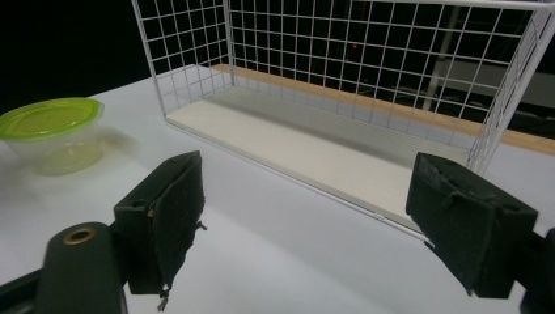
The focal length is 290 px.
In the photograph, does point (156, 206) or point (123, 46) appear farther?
point (123, 46)

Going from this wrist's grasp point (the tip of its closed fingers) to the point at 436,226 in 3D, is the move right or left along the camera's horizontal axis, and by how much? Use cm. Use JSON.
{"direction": "right", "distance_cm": 3.6}

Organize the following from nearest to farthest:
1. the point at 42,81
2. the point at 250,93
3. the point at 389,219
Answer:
the point at 389,219 < the point at 250,93 < the point at 42,81

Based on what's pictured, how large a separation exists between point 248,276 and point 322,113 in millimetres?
278

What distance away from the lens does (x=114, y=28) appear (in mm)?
608

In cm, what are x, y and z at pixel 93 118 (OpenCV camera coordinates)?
(-21.4, -4.5, 32.9)

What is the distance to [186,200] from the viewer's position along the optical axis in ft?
0.270

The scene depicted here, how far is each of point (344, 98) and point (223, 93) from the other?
0.745 ft

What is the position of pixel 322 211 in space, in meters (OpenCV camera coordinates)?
(0.046, 0.055, 0.287)

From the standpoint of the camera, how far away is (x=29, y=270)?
0.235 m

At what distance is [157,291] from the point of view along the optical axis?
0.069m

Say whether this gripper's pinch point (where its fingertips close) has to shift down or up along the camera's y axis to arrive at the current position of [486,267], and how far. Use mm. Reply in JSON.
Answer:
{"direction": "down", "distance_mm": 18}

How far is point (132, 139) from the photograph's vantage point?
40.6 cm

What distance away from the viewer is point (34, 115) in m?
0.338

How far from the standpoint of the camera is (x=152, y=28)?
0.650 m

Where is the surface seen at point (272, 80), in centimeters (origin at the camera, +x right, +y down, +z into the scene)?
(-0.8, -15.9, 59.3)

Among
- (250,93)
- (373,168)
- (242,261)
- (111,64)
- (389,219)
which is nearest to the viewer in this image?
(242,261)

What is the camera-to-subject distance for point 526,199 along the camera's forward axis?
29.6 cm

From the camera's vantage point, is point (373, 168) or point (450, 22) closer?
point (373, 168)

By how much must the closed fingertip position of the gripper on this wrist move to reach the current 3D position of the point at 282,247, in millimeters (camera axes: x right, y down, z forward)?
(-4, 74, 138)

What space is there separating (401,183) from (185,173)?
0.878ft

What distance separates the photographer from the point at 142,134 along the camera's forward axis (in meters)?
0.417

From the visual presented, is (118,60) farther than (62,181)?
Yes

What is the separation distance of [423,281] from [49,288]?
0.803 ft

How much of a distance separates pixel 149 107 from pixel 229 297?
385mm

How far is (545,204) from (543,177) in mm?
57

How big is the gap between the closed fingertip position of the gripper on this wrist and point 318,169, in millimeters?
212
